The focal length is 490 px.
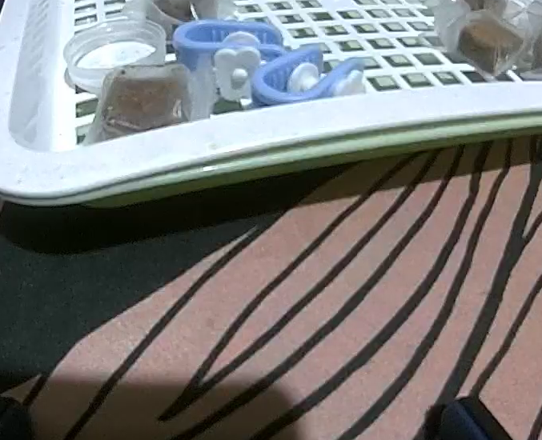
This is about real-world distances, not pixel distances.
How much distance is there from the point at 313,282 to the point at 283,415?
4.1cm

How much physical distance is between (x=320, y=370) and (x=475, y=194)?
9.0cm

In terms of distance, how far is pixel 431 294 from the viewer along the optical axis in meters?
0.138

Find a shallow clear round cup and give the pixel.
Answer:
[114,53]

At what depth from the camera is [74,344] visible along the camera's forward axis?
0.121m

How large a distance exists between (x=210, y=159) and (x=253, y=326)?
45 mm

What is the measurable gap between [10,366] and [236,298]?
66 millimetres

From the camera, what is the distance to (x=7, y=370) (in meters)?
0.114

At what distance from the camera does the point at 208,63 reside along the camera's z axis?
156mm

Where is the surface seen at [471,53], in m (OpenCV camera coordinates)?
(0.090, -0.075, 0.197)

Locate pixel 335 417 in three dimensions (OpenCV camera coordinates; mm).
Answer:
(16, 48, 113)

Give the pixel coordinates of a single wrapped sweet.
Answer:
[146, 102]

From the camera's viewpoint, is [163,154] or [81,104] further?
[81,104]

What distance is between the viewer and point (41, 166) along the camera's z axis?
114 millimetres

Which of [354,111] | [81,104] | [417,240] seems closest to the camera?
[354,111]

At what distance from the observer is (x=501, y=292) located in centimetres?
13.9

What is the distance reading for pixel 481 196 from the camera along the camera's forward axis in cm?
16.6

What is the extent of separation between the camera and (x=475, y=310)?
135 millimetres

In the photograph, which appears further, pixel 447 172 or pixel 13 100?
pixel 447 172
